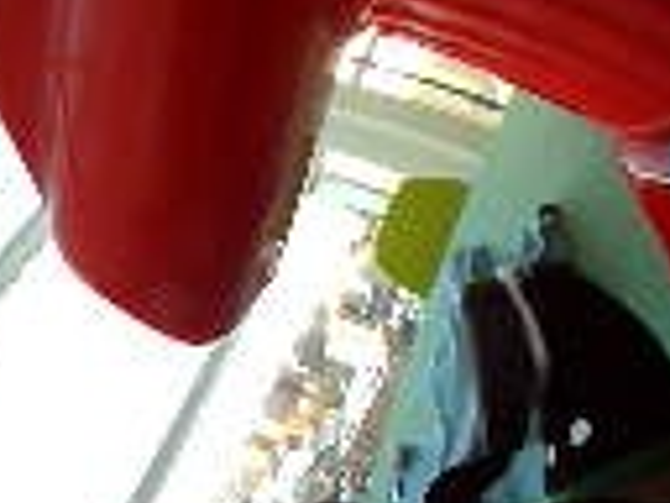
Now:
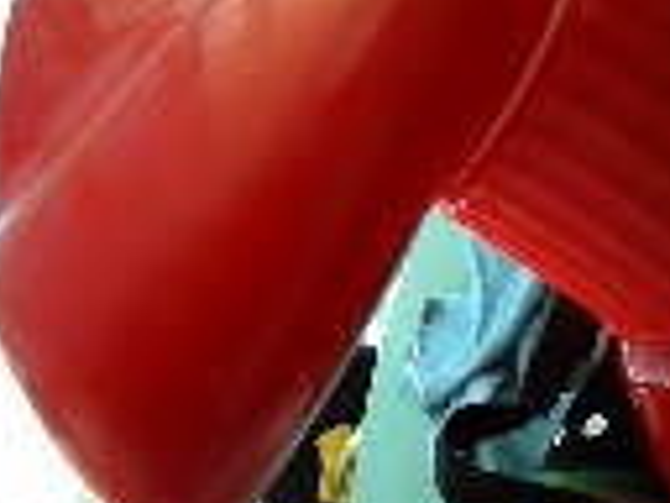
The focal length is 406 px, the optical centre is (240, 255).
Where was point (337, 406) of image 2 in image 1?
out of view
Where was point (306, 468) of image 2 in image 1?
out of view
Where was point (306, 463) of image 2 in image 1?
out of view
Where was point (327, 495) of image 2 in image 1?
out of view
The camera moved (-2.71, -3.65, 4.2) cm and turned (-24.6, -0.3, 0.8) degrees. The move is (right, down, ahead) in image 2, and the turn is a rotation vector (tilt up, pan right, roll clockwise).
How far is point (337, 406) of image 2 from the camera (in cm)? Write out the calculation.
Same point in image 1: out of view, so can't triangulate
Estimated depth ≈ 87.3 cm
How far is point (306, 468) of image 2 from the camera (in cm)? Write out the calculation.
Same point in image 1: out of view, so can't triangulate
Estimated depth ≈ 78.6 cm
